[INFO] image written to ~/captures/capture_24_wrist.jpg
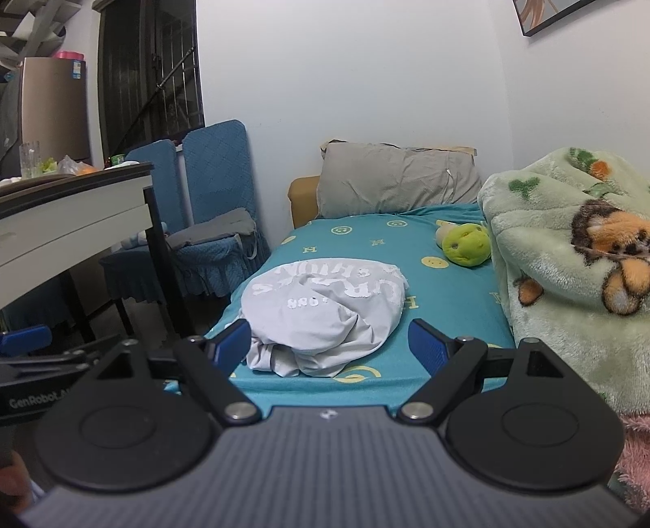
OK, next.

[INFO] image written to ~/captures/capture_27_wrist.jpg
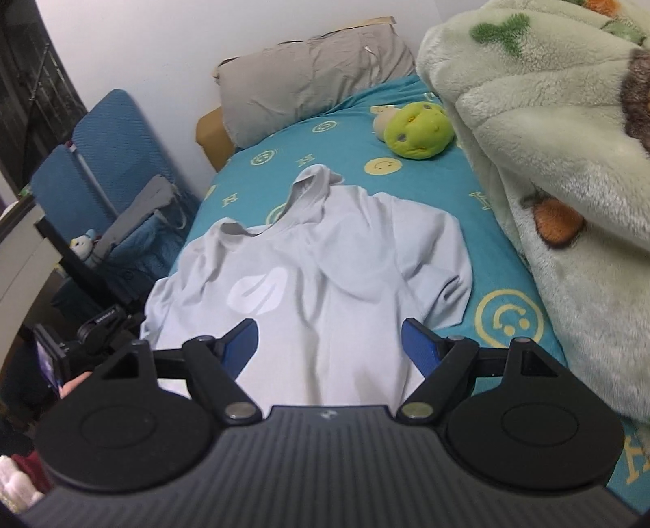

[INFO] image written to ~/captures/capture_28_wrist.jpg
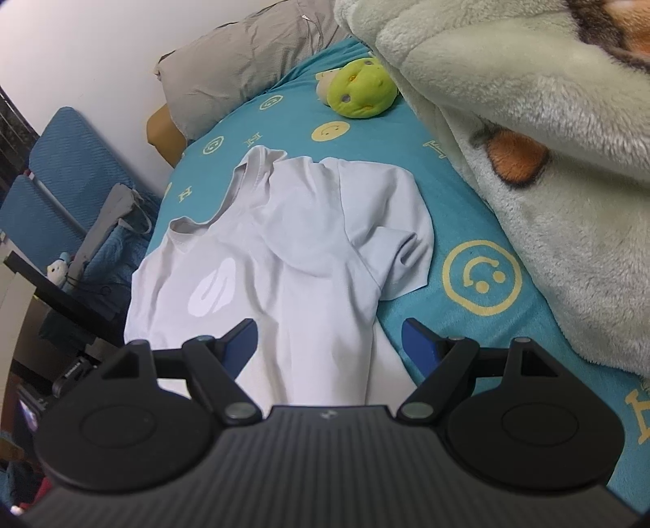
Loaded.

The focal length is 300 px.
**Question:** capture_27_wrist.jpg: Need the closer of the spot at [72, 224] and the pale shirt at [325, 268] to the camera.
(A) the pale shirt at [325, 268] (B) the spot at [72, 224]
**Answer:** (A) the pale shirt at [325, 268]

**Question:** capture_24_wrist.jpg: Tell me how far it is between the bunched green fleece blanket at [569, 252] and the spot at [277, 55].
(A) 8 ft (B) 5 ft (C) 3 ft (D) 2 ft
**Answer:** (B) 5 ft

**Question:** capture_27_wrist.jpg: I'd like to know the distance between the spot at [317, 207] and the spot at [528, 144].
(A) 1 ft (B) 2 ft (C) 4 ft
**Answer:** (A) 1 ft

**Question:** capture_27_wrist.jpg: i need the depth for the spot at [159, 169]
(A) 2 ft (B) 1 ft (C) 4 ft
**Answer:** (C) 4 ft

